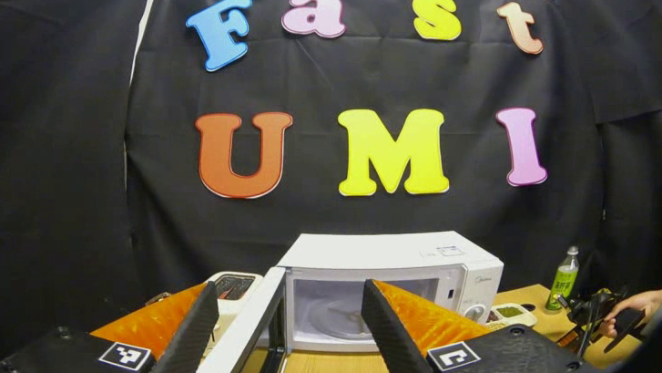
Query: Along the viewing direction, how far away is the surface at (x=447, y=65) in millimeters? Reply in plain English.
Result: 813 mm, roughly.
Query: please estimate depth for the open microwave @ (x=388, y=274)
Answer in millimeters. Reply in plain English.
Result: About 442 mm.
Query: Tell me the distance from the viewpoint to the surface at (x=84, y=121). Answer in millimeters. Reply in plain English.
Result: I'd estimate 609 mm.
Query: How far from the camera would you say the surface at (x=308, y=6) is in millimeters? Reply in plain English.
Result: It's roughly 826 mm from the lens.
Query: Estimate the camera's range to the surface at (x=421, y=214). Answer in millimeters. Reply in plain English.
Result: It's roughly 825 mm from the lens.
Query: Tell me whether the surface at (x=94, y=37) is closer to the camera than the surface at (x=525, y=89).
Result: yes
